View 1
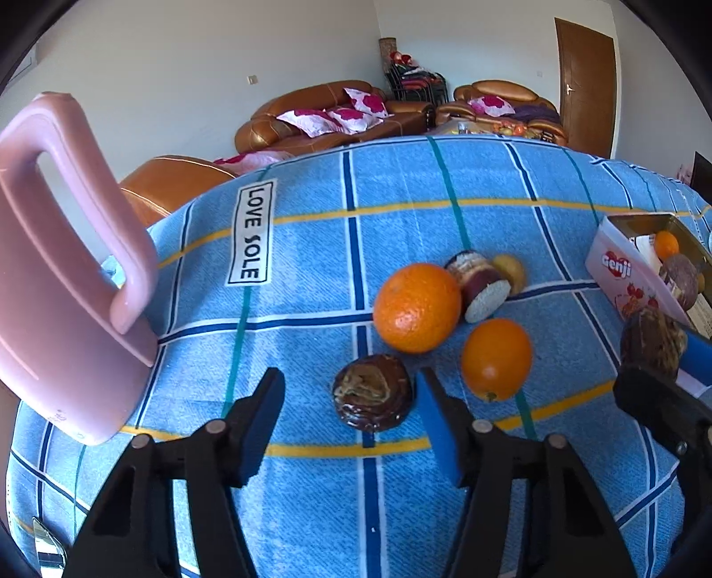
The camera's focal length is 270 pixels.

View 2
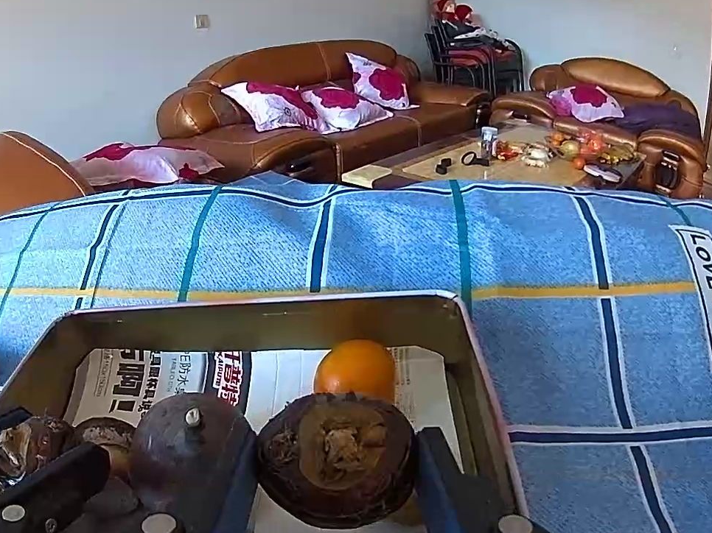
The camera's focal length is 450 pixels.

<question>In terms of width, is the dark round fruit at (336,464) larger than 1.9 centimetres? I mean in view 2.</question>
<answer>yep</answer>
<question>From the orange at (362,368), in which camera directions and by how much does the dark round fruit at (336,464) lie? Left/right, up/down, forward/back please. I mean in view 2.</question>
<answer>left: 1.1 centimetres, down: 1.6 centimetres, back: 7.6 centimetres</answer>
